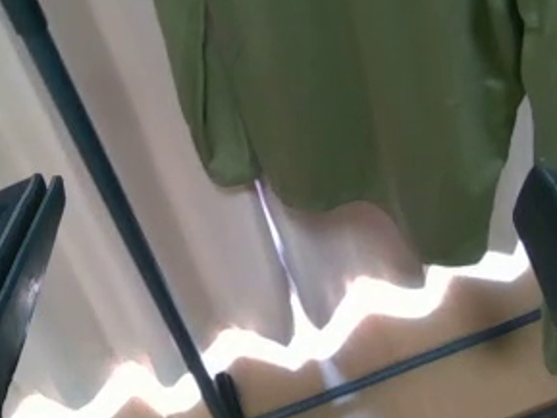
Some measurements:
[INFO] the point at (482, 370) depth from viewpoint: 103.4 centimetres
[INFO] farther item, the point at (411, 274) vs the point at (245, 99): the point at (411, 274)
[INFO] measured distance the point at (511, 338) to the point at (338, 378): 29.4 centimetres
